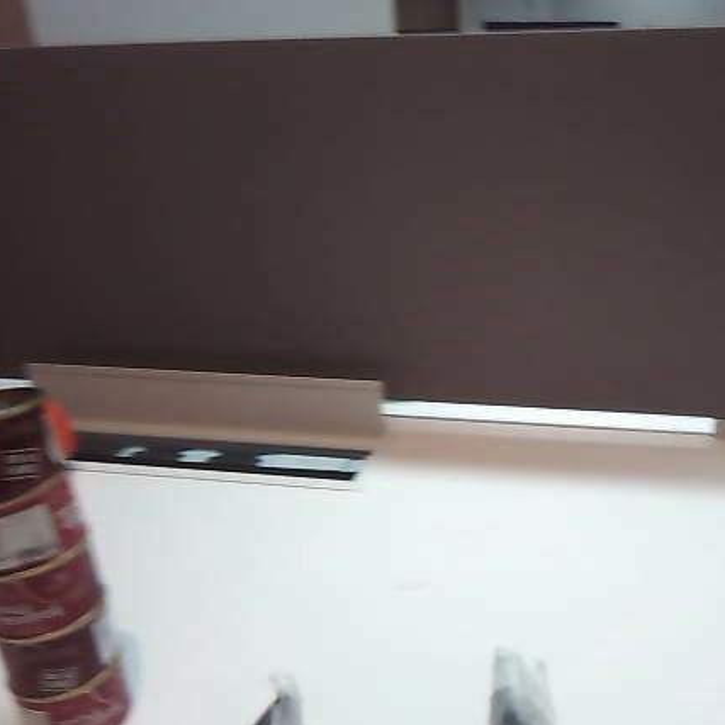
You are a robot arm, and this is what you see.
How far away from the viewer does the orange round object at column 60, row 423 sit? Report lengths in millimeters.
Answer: Looks like 654 millimetres.
